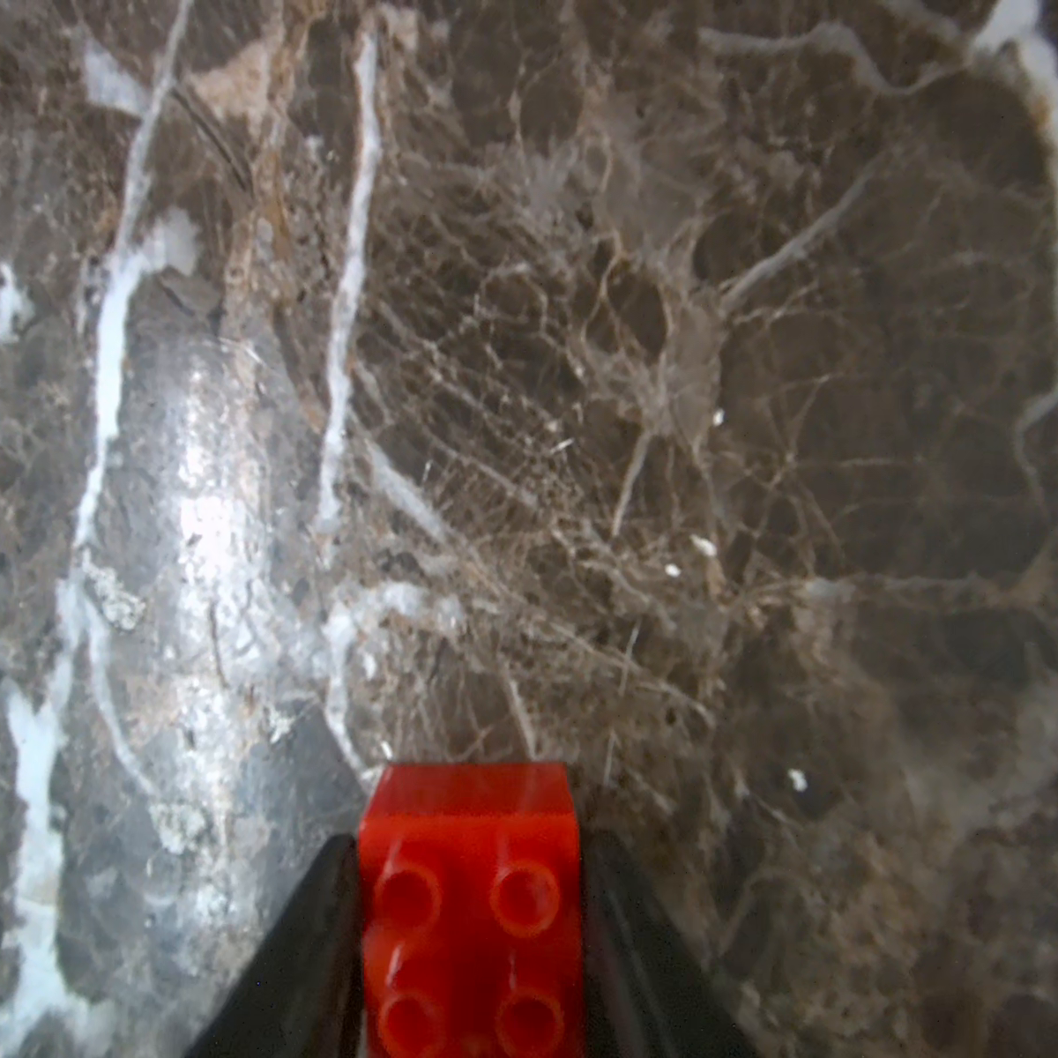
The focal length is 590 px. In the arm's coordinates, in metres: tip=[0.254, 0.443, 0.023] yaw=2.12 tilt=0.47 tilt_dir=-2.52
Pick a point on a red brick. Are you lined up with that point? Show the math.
Red brick: pixel (471, 906)
Spot straight below the gripper: (476, 864)
Error right in the image ≈ -0.001 m
Error up in the image ≈ 0.001 m
Image right, in the arm's axes = (cos(yaw), sin(yaw)) = (cos(2.12), sin(2.12)) = (-0.522, 0.853)
Image up, in the arm's axes = (-sin(yaw), cos(yaw)) = (-0.853, -0.522)
Move = error right × image right + error up × image up = -0.001 × (-0.522, 0.853) + 0.001 × (-0.853, -0.522) = (0.000, -0.001) m
New position = tip + move = (0.254, 0.443) + (0.000, -0.001) = (0.254, 0.442) m
Length of the move = √(0.000² + (-0.001)²) = 0.001 m
Lined up (within 0.02 m)? 0.001 < 0.02, so yes
